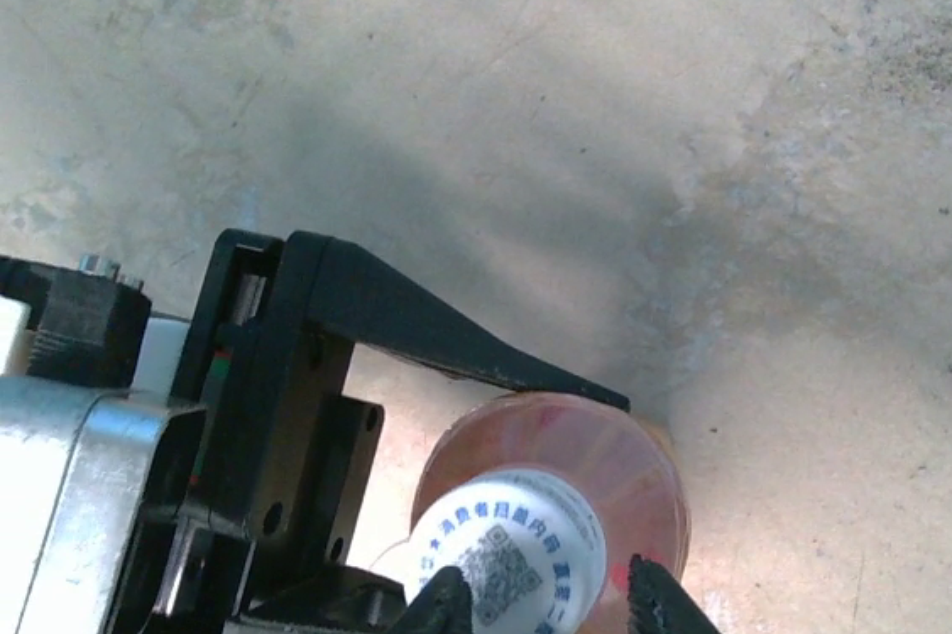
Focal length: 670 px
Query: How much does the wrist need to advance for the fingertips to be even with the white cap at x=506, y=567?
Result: 5 mm.
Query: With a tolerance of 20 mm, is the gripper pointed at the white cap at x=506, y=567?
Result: Yes.
